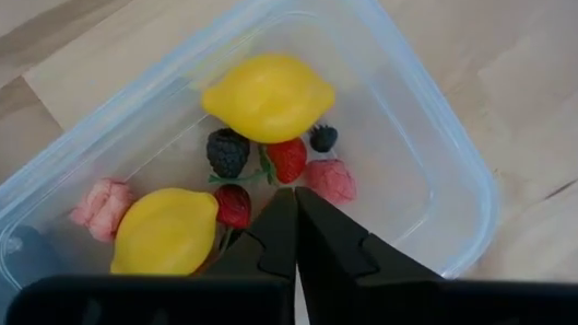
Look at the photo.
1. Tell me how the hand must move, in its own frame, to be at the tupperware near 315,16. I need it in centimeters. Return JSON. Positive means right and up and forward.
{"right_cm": 2.6, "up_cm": 5.3, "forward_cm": 11.5}
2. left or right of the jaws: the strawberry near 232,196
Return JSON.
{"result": "left"}
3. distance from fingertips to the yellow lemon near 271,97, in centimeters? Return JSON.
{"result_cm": 6.6}
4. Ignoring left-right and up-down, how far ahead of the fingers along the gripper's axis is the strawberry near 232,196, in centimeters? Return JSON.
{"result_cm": 6.6}
